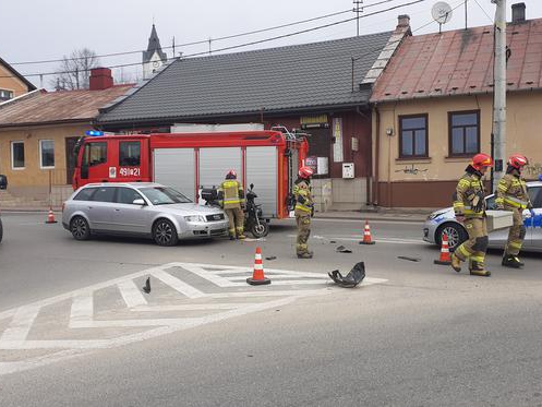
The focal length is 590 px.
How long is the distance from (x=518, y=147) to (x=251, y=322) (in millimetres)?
16925

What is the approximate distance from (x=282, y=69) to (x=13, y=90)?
29.4 m

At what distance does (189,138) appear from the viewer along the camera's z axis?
15.6 m

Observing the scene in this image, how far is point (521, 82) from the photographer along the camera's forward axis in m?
20.1

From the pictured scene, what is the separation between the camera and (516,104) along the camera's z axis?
2037 centimetres

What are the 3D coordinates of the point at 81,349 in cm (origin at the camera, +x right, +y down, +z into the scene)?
(-180, 138, 563)

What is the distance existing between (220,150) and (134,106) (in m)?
13.7

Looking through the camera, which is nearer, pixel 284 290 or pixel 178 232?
pixel 284 290

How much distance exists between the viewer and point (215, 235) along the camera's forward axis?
1298 cm

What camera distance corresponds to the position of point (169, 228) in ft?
41.7

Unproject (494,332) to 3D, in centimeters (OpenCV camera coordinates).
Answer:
(219, 126, 578)

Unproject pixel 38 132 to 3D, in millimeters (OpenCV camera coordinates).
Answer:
(-11634, -3550, 29807)

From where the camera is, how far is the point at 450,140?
846 inches

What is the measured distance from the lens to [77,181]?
1687cm

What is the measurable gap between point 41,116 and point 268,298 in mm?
26069

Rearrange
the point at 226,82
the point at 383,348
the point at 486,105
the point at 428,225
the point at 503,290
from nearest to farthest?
the point at 383,348, the point at 503,290, the point at 428,225, the point at 486,105, the point at 226,82

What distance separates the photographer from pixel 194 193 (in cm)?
1569

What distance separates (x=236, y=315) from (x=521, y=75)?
681 inches

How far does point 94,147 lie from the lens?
16817 mm

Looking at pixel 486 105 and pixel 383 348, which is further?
pixel 486 105

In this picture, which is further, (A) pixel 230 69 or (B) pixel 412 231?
(A) pixel 230 69

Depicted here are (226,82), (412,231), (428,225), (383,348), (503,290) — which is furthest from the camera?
(226,82)

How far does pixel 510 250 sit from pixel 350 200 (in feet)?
44.2
